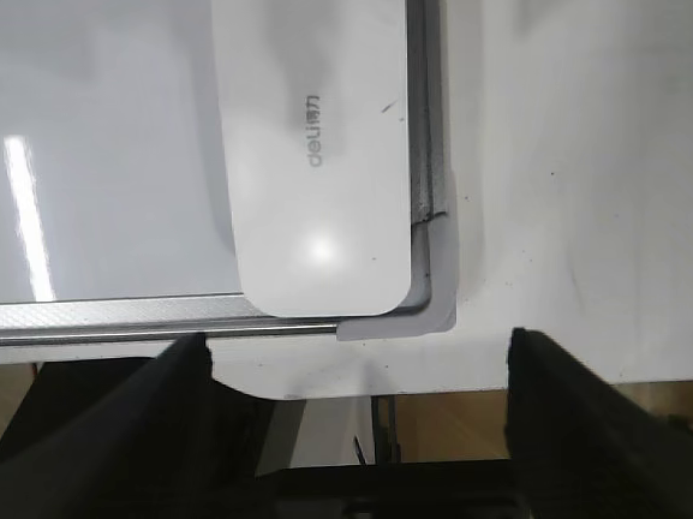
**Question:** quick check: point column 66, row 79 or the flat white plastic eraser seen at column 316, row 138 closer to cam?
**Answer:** flat white plastic eraser seen at column 316, row 138

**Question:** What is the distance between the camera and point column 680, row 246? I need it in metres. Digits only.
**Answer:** 0.236

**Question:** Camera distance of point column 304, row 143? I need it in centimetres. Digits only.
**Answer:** 19.4

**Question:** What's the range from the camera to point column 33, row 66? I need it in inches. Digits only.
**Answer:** 9.0

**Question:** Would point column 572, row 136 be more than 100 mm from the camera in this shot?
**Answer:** yes

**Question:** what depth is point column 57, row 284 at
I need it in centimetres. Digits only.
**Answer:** 25.1

